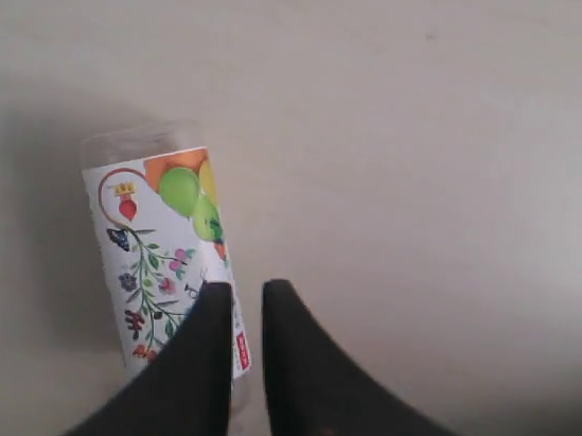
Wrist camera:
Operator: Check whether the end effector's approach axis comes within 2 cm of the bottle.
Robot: no
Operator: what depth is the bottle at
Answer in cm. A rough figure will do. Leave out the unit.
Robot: 24
